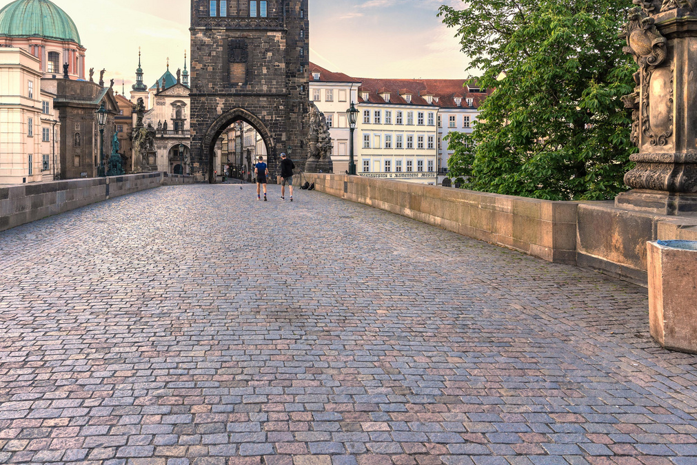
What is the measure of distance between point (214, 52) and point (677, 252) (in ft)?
143

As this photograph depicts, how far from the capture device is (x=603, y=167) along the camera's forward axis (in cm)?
1417

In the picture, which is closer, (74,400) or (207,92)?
(74,400)

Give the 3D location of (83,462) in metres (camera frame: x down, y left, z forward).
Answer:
(0.98, 1.13, 2.32)

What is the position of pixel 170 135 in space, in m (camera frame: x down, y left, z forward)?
(-13.18, 24.19, 72.06)

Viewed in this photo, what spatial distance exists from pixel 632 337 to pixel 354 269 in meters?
3.00

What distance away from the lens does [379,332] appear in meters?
4.32

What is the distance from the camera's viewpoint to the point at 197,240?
8822 millimetres

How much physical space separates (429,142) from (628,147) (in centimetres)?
5570

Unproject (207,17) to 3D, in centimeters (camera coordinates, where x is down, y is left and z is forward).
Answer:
(-1762, 1150, 4302)

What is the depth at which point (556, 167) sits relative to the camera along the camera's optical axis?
1456 centimetres

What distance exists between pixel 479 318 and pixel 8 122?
1809 inches

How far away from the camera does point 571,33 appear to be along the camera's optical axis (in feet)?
43.0

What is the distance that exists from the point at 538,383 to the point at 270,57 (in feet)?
143

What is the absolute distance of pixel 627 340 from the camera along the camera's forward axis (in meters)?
4.39

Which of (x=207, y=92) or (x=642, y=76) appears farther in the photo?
(x=207, y=92)

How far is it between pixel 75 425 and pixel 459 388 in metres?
2.07

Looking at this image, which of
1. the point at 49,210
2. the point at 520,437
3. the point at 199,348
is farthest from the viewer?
the point at 49,210

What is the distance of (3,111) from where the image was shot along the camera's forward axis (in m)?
39.8

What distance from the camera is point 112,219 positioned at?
38.9ft

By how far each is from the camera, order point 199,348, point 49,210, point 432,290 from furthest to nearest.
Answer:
1. point 49,210
2. point 432,290
3. point 199,348

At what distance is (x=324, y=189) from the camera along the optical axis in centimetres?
2474

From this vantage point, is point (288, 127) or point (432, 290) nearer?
point (432, 290)
